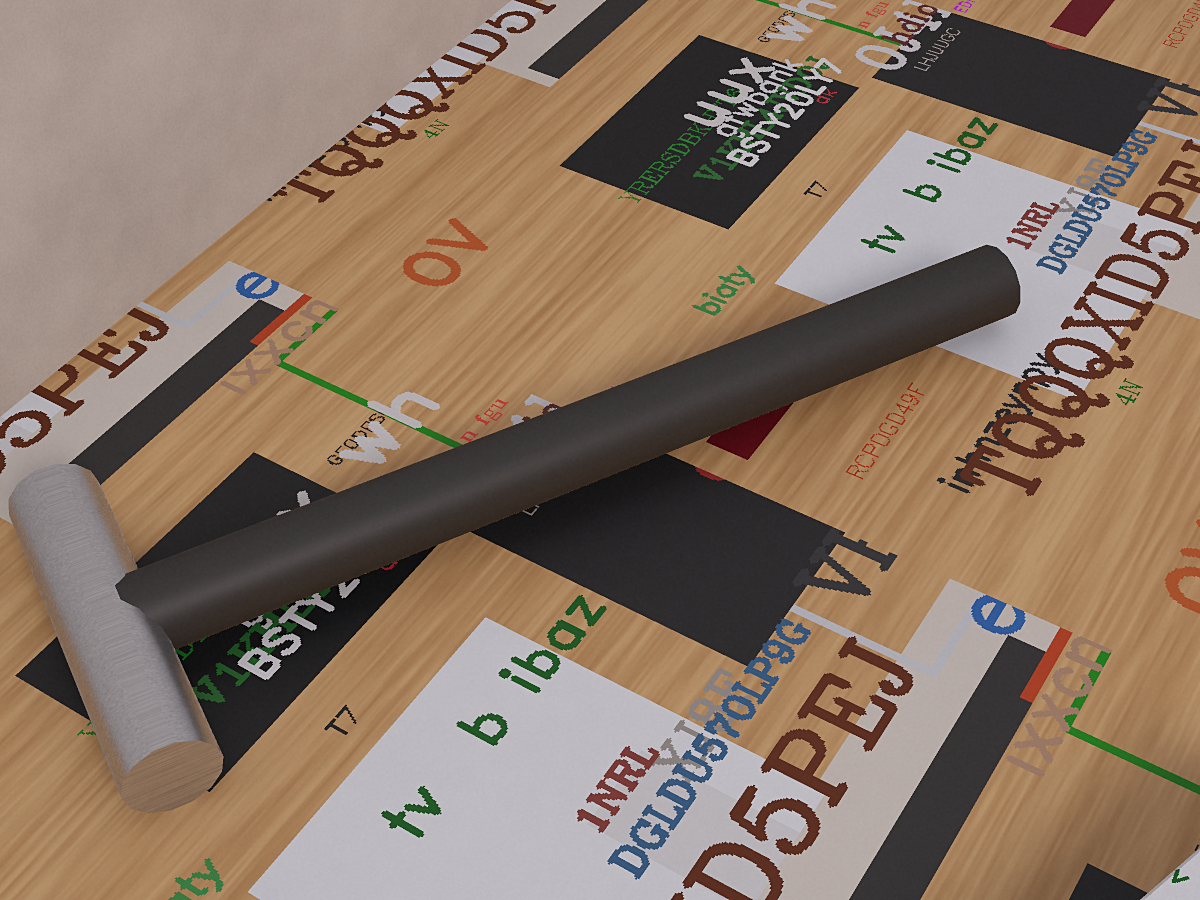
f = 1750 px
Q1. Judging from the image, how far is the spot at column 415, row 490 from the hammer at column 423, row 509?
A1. 0.006 m

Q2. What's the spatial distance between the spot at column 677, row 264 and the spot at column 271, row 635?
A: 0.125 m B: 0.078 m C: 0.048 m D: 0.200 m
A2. D: 0.200 m

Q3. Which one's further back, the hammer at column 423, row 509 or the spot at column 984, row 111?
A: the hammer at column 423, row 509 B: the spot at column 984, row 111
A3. B: the spot at column 984, row 111

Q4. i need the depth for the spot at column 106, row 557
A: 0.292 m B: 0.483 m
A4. B: 0.483 m

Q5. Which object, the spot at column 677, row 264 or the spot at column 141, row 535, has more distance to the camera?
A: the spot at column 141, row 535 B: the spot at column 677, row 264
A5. B: the spot at column 677, row 264

